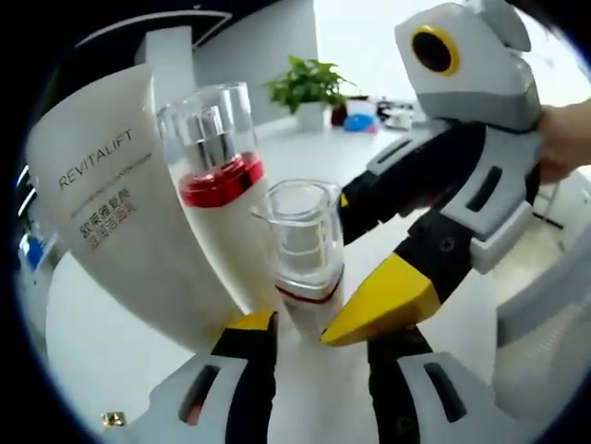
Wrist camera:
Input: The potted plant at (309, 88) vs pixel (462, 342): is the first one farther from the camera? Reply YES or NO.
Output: YES
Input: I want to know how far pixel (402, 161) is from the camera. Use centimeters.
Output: about 9.3 centimeters
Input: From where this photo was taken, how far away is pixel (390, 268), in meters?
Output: about 0.066 meters
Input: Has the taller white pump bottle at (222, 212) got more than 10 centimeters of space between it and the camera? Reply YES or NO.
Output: NO
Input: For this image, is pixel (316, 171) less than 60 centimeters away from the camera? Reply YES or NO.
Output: YES
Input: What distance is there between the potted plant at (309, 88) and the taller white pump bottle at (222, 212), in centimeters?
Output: about 78.5 centimeters
